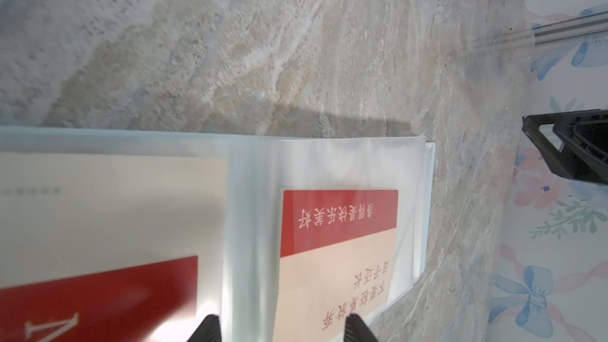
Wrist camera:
### Distance the end effector must still advance to draw level with the card located at (x=337, y=226)?
(A) 0.049 m
(B) 0.071 m
(C) 0.151 m
(D) 0.104 m
B

### In this picture, the card located at (x=337, y=226) is left of the gripper or right?
(A) right
(B) left
A

